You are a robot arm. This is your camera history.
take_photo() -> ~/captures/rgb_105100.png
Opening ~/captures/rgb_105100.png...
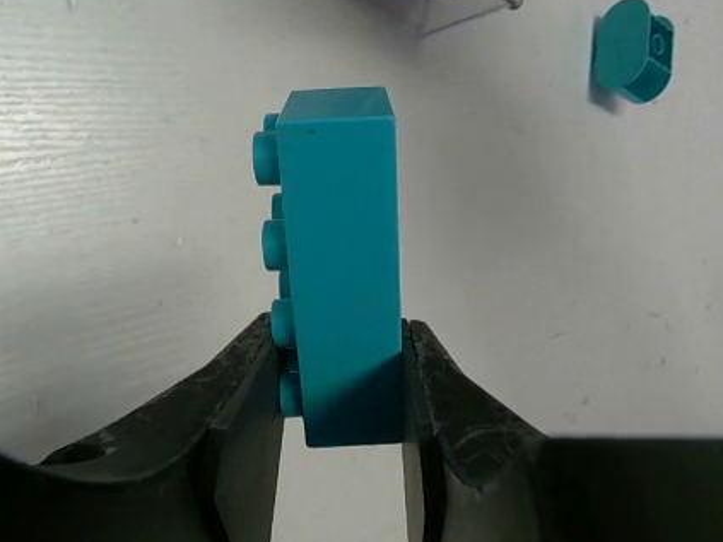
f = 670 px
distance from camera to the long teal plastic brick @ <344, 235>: 11.3 centimeters
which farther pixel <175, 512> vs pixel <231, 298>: pixel <231, 298>
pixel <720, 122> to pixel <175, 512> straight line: 61.9 centimeters
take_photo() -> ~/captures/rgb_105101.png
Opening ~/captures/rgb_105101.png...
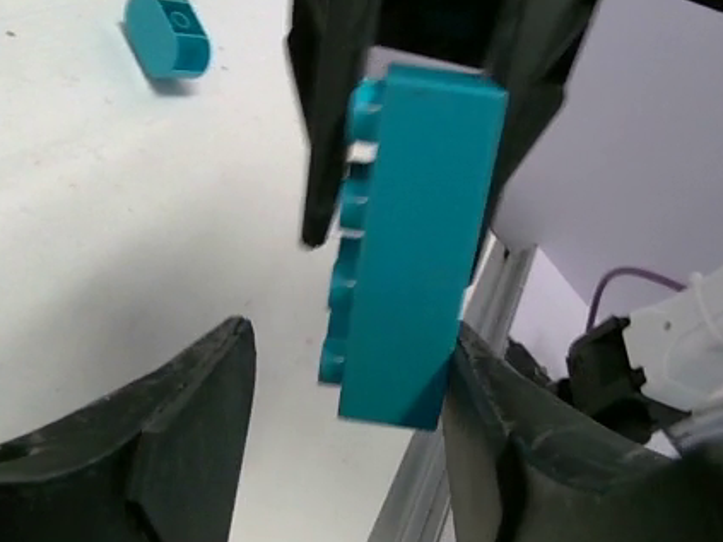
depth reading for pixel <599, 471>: 6.7 centimeters
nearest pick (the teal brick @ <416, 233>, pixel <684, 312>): the teal brick @ <416, 233>
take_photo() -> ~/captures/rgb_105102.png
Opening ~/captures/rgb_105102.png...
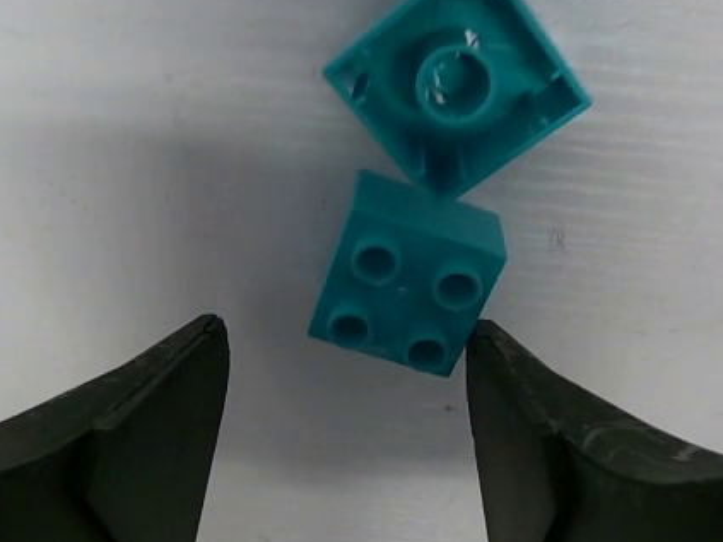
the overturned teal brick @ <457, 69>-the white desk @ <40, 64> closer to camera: the overturned teal brick
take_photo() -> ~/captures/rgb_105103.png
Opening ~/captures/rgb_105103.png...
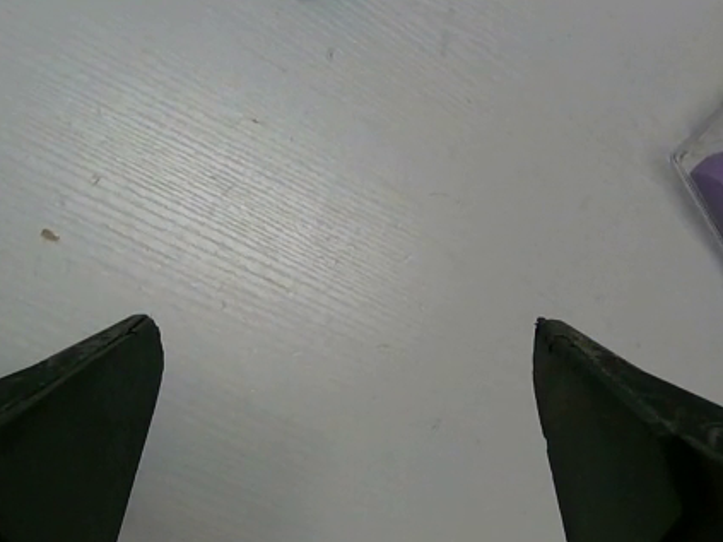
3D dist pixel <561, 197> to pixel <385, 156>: 10.9 centimeters
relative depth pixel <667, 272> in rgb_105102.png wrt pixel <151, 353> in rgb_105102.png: 2.8 centimeters
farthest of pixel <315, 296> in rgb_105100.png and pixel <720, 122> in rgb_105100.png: pixel <720, 122> in rgb_105100.png
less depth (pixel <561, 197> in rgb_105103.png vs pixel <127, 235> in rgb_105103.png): pixel <127, 235> in rgb_105103.png
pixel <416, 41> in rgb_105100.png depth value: 35.9 centimeters
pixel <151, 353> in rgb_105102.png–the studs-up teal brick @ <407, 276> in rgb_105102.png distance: 4.9 centimeters
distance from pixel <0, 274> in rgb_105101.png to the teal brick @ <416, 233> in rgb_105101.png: 28.8 centimeters
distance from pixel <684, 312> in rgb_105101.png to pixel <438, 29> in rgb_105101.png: 35.7 centimeters
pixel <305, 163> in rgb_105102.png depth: 14.0 centimeters
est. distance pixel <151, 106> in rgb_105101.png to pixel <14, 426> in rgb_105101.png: 24.0 centimeters
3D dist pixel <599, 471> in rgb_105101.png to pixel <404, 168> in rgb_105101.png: 5.9 centimeters
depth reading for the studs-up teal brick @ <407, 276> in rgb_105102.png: 13.0 centimeters
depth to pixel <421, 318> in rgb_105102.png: 13.5 centimeters
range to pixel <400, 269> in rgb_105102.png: 12.8 centimeters
